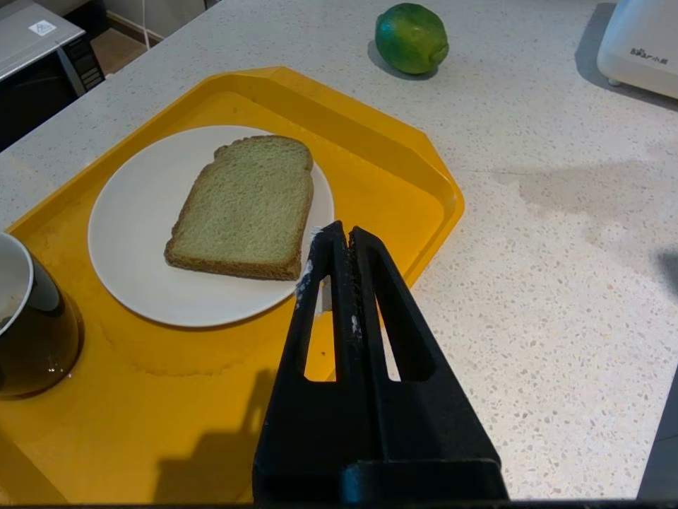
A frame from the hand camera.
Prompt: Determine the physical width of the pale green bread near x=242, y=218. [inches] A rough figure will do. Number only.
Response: 4

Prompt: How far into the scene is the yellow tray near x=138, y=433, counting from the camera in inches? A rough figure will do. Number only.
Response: 12

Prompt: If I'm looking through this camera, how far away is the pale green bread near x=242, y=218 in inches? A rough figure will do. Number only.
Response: 14

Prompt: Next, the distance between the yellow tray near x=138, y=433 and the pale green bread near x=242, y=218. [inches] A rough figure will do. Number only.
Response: 7

